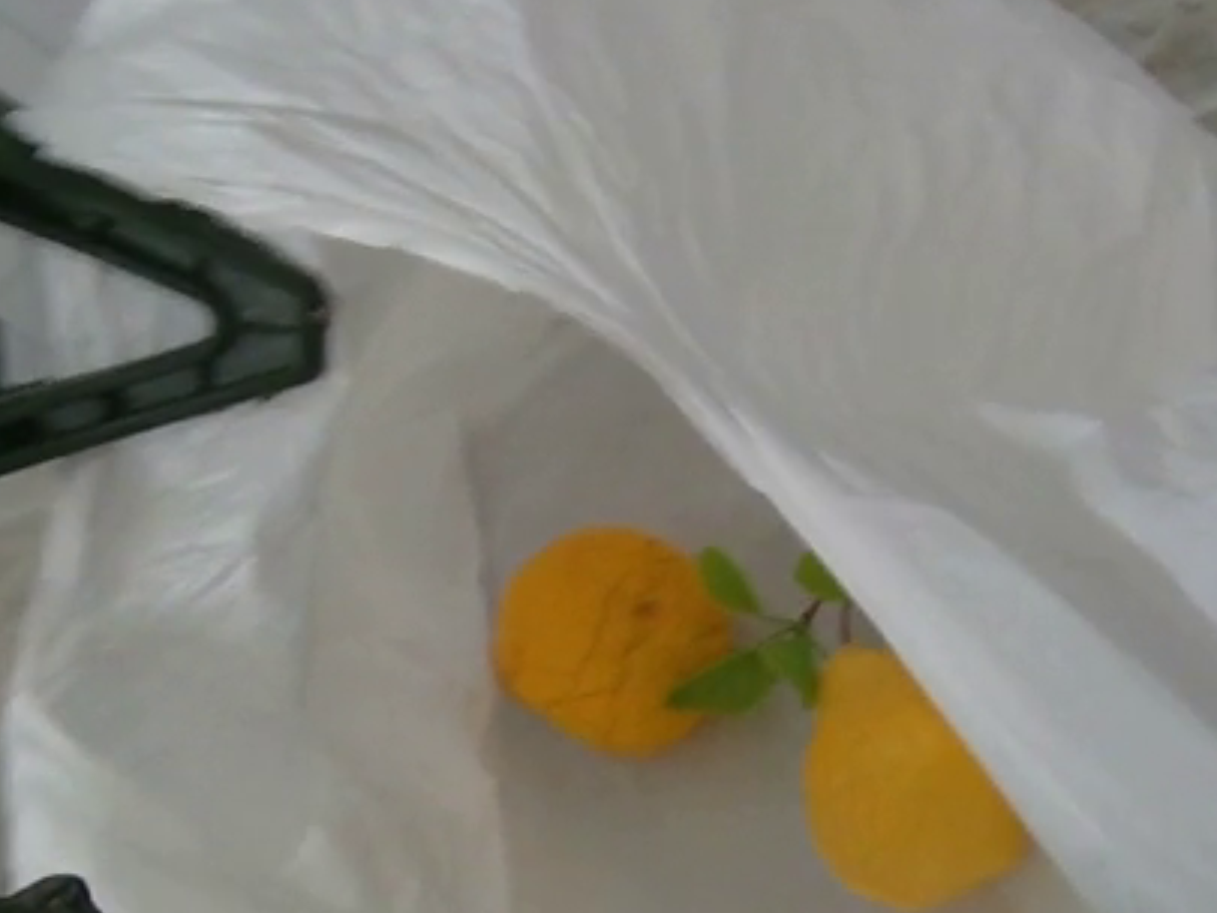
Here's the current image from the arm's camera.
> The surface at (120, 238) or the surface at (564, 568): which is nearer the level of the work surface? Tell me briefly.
The surface at (564, 568) is lower.
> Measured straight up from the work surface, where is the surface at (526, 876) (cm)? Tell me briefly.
It's 0.0cm up.
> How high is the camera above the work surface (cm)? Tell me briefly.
It's 31.4cm up.
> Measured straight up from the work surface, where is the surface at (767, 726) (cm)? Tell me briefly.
It's 0.0cm up.
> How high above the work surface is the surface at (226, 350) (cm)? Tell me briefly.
Its height is 22.2cm.
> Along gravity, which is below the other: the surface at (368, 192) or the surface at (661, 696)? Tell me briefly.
It's the surface at (661, 696).
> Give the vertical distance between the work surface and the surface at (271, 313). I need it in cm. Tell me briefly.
Its height is 22.2cm.
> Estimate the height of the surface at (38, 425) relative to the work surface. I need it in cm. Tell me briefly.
Its height is 23.1cm.
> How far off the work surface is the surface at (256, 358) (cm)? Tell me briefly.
Its height is 21.9cm.
